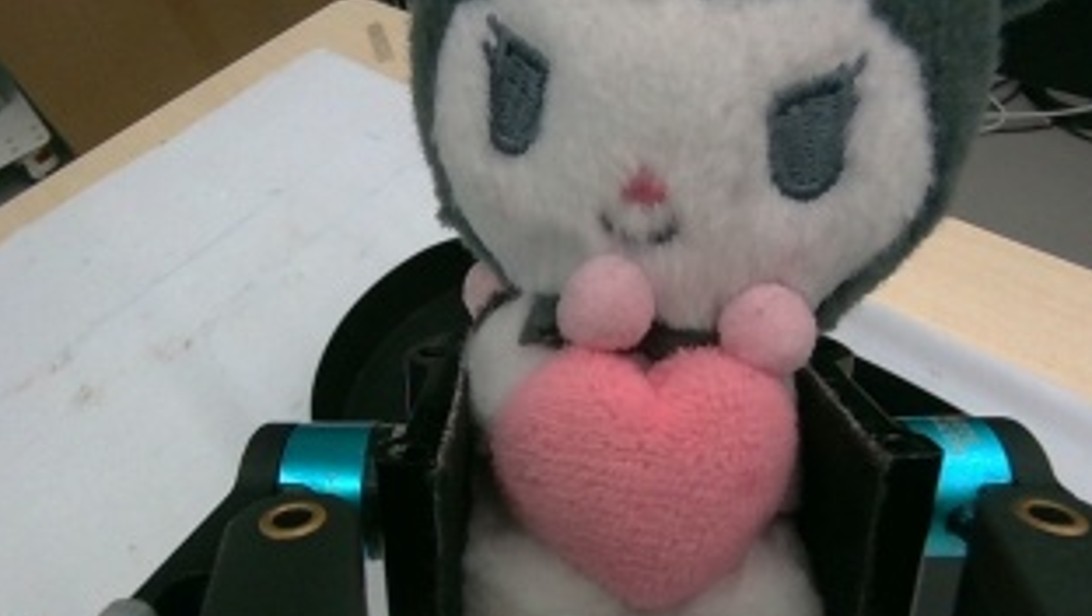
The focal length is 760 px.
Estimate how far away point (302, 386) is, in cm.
35.1
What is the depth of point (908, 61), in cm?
6.8
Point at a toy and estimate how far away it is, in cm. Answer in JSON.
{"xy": [642, 309], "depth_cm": 7.8}
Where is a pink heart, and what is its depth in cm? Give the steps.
Location: (645, 474)
Edge pixels: (539, 375), (758, 533)
Span in the image = √((758 − 539)² + (533 − 375)²) = 270 px
Physical span ≈ 2.8 cm
Distance from the camera = focal length × physical span / span in the image = 760 × 2.8 / 270 = 7.9 cm
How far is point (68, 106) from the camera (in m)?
1.717
